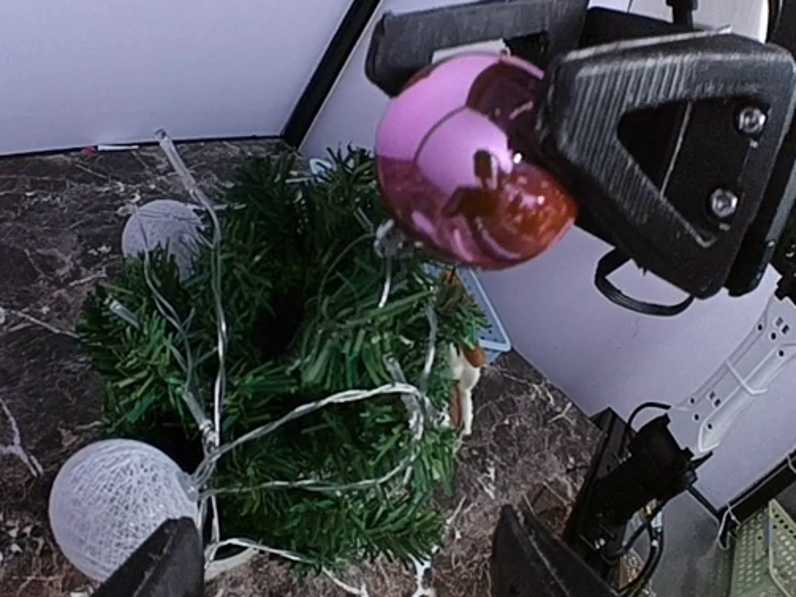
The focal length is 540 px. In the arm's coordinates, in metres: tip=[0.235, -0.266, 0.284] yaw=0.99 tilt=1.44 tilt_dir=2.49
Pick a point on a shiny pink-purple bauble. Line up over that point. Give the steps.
Shiny pink-purple bauble: at (470, 159)
Where the gripper would land: below the image
Offset right in the image ≈ -0.007 m
Offset up in the image ≈ 0.044 m
Image right, in the arm's axes = (cos(yaw), sin(yaw)) = (cos(0.99), sin(0.99)) = (0.549, 0.836)
Image up, in the arm's axes = (-sin(yaw), cos(yaw)) = (-0.836, 0.549)
Move = offset right × image right + offset up × image up = -0.007 × (0.549, 0.836) + 0.044 × (-0.836, 0.549) = (-0.041, 0.018) m
New position = tip + move = (0.235, -0.266) + (-0.041, 0.018) = (0.194, -0.248) m
Distance to move = √((-0.041)² + 0.018²) = 0.045 m
Lined up to begin with (within 0.02 m)? 0.045 ≥ 0.02, so no
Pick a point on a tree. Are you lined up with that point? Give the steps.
Tree: at (304, 347)
Where the gripper would land: below the image
Offset right in the image ≈ -0.001 m
Offset up in the image ≈ 0.082 m
Image right, in the arm's axes = (cos(yaw), sin(yaw)) = (cos(0.99), sin(0.99)) = (0.549, 0.836)
Image up, in the arm's axes = (-sin(yaw), cos(yaw)) = (-0.836, 0.549)
Move = offset right × image right + offset up × image up = -0.001 × (0.549, 0.836) + 0.082 × (-0.836, 0.549) = (-0.069, 0.044) m
New position = tip + move = (0.235, -0.266) + (-0.069, 0.044) = (0.166, -0.222) m
Distance to move = √((-0.069)² + 0.044²) = 0.082 m
Lined up (within 0.02 m)? 0.082 ≥ 0.02, so no
